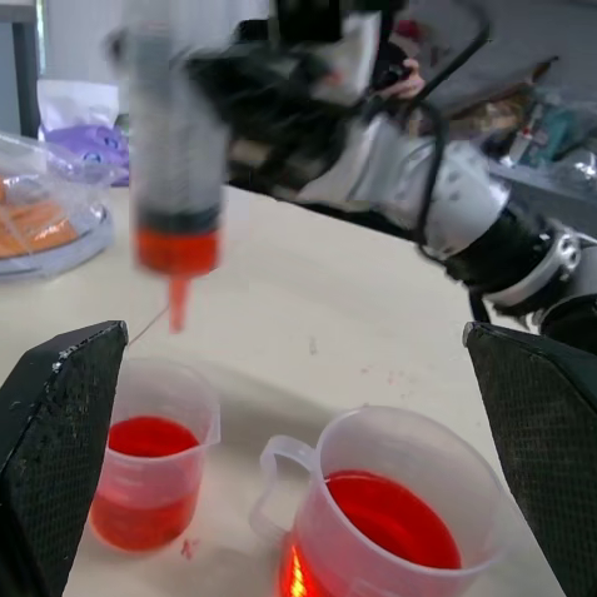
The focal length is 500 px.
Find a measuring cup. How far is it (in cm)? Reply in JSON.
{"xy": [144, 501], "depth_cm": 26.2}
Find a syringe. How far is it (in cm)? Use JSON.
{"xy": [178, 137], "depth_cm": 18.3}
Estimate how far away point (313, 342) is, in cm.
47.0
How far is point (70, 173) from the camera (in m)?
0.516
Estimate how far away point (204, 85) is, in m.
0.177
